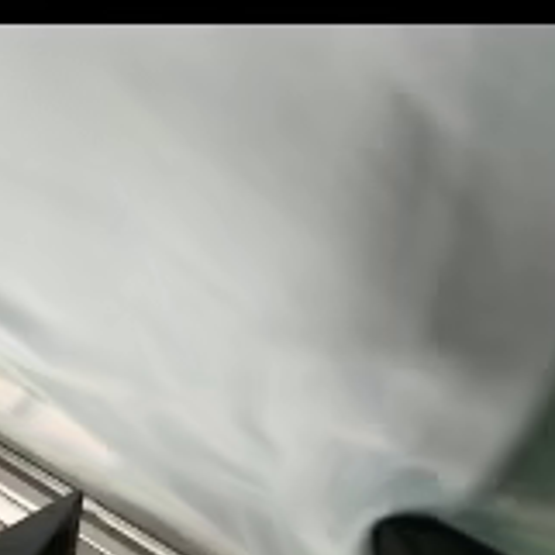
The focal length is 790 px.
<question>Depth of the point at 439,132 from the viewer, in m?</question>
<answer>0.107 meters</answer>
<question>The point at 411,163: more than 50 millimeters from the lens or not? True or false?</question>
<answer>true</answer>
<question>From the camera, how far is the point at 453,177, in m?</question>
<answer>0.110 meters</answer>
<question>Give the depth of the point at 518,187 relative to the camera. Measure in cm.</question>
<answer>10.6 centimeters</answer>
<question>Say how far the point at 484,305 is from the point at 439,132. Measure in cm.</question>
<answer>3.0 centimeters</answer>
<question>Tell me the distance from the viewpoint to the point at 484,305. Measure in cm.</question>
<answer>12.3 centimeters</answer>
